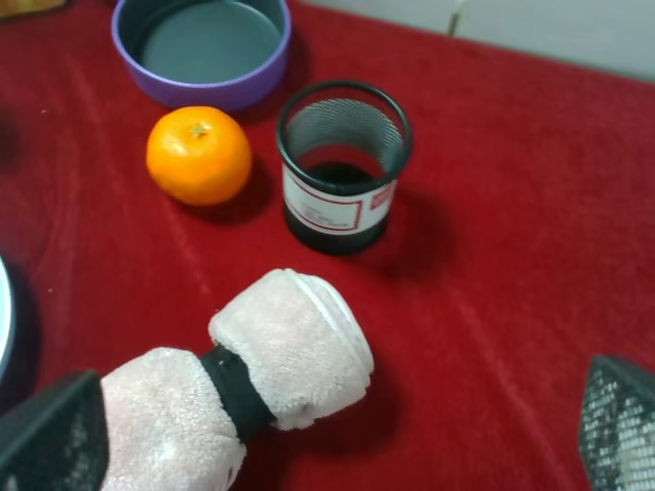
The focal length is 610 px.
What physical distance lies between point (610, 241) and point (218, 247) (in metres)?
0.304

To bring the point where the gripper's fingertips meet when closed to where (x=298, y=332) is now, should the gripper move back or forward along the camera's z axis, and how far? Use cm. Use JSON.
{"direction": "forward", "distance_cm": 23.0}

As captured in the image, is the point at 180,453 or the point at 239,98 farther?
the point at 239,98

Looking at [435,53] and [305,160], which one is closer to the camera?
[305,160]

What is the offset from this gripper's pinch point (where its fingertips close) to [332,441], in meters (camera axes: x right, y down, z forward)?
(-0.001, 0.094, 0.283)

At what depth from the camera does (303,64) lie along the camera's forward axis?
55.1cm

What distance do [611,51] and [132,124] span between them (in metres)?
0.430

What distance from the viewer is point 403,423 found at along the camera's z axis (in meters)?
0.411

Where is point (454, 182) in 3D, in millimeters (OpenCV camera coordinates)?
(105, -55, 504)

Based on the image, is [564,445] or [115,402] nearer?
[115,402]

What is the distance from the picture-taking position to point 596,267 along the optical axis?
47.6 cm

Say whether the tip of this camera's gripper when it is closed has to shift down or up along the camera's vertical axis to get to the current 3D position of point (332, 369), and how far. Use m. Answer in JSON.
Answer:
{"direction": "down", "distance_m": 0.038}

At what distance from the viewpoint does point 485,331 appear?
0.445m

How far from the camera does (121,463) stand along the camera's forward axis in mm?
316

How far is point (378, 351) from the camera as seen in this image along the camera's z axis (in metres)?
0.433

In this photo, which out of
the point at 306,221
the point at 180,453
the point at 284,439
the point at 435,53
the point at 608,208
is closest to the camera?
the point at 180,453

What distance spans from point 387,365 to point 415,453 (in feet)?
0.196

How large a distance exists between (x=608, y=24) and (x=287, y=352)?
0.421 meters

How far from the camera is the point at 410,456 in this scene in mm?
402

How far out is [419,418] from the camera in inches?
16.26

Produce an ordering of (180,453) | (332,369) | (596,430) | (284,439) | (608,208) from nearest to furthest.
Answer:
(596,430) < (180,453) < (332,369) < (284,439) < (608,208)

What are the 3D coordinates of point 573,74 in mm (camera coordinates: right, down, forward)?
(226, -160, 569)

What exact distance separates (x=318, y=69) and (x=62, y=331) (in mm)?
305

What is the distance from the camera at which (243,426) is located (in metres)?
0.353

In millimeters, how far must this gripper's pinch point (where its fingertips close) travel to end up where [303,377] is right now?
231

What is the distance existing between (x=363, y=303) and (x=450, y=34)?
29.5 cm

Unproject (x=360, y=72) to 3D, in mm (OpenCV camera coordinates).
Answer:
(31, -158, 552)
